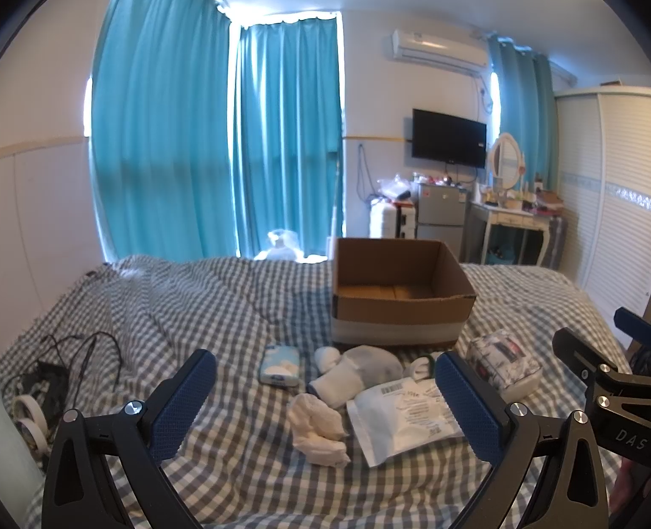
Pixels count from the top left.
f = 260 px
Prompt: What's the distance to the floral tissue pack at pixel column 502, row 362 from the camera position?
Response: about 29.7 cm

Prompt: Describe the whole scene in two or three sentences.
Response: A bedroom is seen from above a bed with a black-and-white checked cover, on which an open cardboard box and several small soft or wrapped items are lying. Dark gripper arms with blue pads reach in from the lower edges. Behind the bed are turquoise curtains, a wall-mounted television, an air conditioner and a dressing table with a mirror.

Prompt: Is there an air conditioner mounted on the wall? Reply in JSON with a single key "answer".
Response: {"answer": "yes"}

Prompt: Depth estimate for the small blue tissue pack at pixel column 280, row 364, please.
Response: about 34.5 cm

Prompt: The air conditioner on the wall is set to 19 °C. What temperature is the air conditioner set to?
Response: 19 °C

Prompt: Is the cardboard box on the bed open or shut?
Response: Open

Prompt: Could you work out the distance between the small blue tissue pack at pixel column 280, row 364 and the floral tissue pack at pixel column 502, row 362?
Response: about 32.6 cm

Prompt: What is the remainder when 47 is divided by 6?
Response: 5

